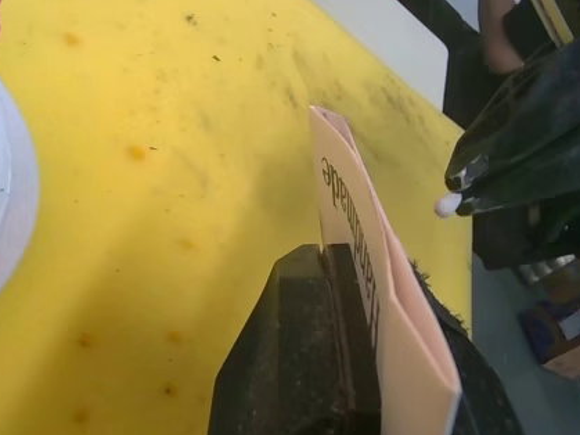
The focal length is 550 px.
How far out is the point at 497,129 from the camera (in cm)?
11.5

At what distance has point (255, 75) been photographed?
242 millimetres

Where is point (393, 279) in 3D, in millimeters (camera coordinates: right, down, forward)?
(12, 7, 63)

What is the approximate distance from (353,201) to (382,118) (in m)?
0.23

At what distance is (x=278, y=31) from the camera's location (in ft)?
0.93

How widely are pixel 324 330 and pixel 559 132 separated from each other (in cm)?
7.9

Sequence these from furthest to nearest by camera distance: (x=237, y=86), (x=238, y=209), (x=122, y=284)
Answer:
(x=237, y=86) > (x=238, y=209) > (x=122, y=284)

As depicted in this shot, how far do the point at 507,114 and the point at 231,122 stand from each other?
0.12 m

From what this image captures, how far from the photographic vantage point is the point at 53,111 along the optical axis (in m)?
0.16

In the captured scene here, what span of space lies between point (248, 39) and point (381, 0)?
0.984 ft

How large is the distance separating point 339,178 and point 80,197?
0.09 metres

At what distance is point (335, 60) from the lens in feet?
1.00

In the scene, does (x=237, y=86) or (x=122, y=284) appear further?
(x=237, y=86)

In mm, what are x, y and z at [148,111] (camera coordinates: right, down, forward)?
(-48, -36, 185)

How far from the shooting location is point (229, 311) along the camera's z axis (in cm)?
15.6

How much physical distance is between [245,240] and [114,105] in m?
0.06

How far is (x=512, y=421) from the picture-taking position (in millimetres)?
60

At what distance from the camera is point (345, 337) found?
6.6 cm

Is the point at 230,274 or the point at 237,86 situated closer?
the point at 230,274

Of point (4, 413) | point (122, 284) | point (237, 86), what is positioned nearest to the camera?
point (4, 413)

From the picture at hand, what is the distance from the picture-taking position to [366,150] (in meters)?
0.27

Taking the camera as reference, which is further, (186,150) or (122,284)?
(186,150)

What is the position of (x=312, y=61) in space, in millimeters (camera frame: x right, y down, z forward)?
(12, -81, 287)
